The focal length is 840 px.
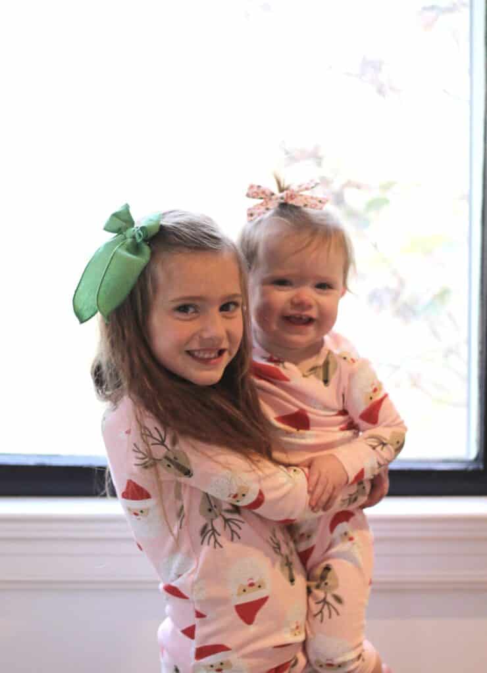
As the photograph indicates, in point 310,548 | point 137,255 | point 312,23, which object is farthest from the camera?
point 312,23

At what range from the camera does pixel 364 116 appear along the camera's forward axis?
5.11 feet

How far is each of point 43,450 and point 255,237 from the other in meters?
0.68

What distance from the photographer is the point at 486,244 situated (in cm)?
153

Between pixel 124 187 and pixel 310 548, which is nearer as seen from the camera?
pixel 310 548

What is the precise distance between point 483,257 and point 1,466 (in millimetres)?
981

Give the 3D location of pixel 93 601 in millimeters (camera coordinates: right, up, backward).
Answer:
(-271, -477, -1506)

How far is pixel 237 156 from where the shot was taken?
5.15ft

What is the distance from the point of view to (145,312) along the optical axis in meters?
1.09

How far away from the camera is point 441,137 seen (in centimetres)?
156

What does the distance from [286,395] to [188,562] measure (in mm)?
277

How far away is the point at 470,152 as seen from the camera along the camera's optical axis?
156cm

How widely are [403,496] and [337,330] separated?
340 millimetres

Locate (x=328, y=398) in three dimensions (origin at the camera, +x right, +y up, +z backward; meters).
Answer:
(0.13, -0.09, -1.24)

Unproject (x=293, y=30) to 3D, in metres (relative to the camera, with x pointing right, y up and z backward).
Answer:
(0.09, 0.56, -1.53)

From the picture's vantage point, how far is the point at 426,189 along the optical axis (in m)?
1.58

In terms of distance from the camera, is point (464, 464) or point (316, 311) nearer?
point (316, 311)

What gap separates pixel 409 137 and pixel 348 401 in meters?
0.58

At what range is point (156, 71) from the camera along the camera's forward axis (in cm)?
154

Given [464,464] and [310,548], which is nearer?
[310,548]

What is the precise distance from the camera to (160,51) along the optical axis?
5.05 ft

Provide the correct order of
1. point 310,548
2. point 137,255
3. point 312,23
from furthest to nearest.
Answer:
1. point 312,23
2. point 310,548
3. point 137,255

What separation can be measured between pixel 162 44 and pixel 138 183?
10.1 inches
